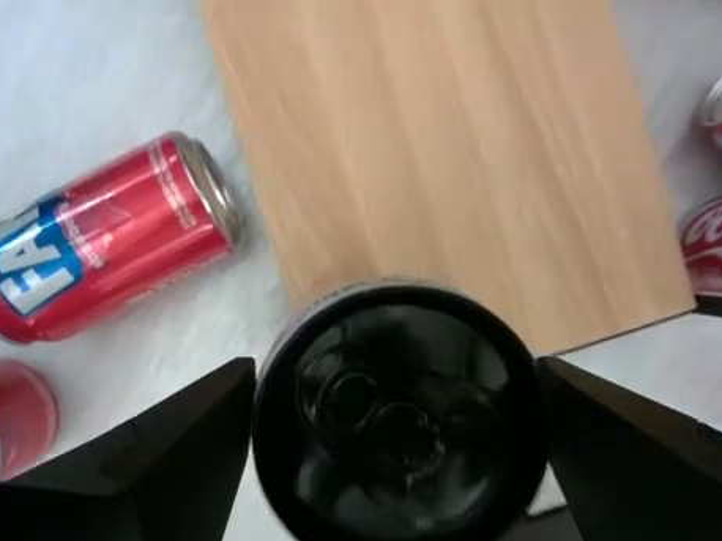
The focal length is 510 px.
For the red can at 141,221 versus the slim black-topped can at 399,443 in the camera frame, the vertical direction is up.
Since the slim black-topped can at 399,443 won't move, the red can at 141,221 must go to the right in the image to meet it.
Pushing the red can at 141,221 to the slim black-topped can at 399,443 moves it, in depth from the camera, closer
